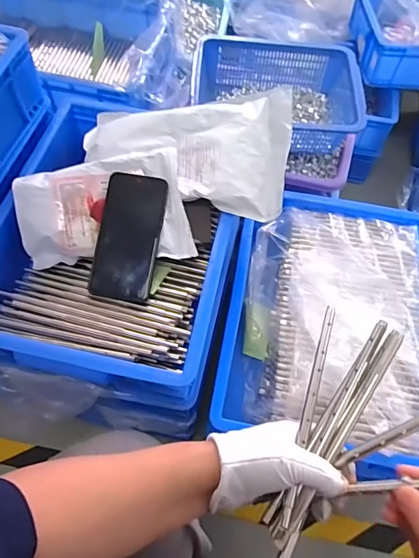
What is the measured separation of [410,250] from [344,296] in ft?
0.45

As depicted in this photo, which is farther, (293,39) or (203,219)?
(293,39)

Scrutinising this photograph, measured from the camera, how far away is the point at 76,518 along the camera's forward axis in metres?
0.31

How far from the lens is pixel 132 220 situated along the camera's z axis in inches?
20.51

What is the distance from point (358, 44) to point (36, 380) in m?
1.11

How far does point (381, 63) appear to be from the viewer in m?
0.97

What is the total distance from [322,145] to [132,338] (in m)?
0.53

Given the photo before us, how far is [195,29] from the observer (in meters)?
1.04

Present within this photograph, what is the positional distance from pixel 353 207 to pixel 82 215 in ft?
1.50

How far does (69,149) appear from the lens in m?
0.65

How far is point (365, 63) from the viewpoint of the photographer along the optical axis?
1.01 m

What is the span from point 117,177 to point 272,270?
271 millimetres

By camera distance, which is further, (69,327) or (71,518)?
(69,327)

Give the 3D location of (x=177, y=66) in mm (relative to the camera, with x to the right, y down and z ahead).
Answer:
(-70, -458, 882)

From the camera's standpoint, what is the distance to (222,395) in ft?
1.71

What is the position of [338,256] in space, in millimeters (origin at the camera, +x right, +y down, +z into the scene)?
(202, -35, 643)

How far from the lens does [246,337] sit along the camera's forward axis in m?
0.66

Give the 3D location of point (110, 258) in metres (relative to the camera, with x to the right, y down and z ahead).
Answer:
(-0.123, -0.025, 0.507)

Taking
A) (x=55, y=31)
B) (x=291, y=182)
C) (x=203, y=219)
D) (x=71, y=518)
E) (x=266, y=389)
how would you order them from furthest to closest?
(x=55, y=31) > (x=291, y=182) > (x=266, y=389) > (x=203, y=219) > (x=71, y=518)

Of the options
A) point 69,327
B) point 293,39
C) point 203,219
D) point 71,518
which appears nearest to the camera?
point 71,518

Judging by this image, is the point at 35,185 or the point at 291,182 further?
the point at 291,182

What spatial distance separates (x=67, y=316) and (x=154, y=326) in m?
0.11

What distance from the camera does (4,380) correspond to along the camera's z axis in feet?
1.68
